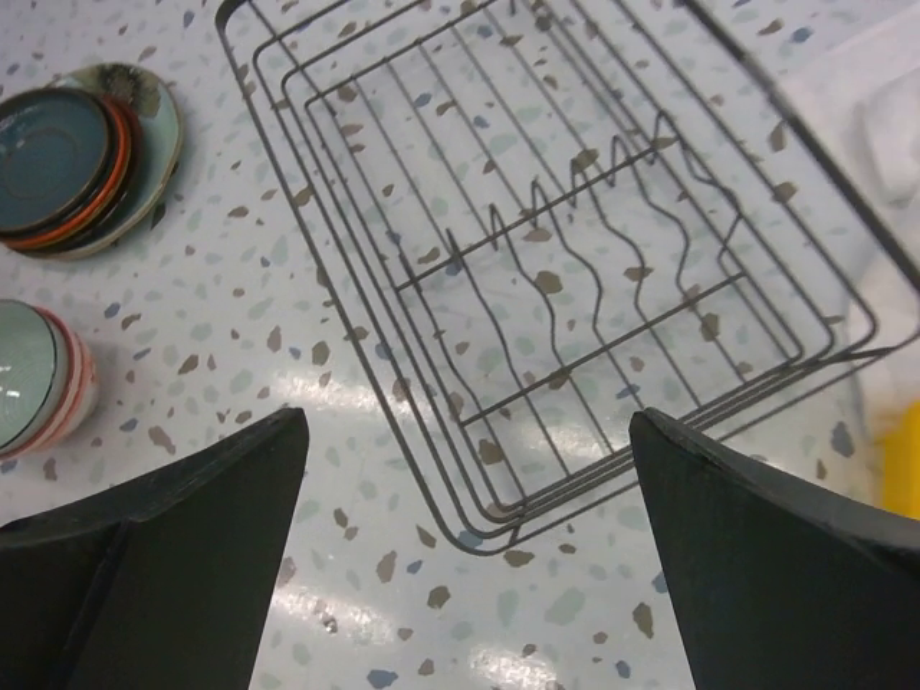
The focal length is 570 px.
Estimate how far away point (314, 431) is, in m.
0.41
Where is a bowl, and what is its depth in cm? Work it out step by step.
Position in the image: (33, 351)
Opposite edges: (35, 309), (35, 433)
Size in the image = 433 - 309 = 124 px
True size ≈ 8.6 cm
Depth = focal length * true size / size in the image = 570 * 8.6 / 124 = 39.5 cm
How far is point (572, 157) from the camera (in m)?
0.43
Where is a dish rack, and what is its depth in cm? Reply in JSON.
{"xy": [572, 222], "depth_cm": 41.5}
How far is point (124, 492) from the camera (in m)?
0.09
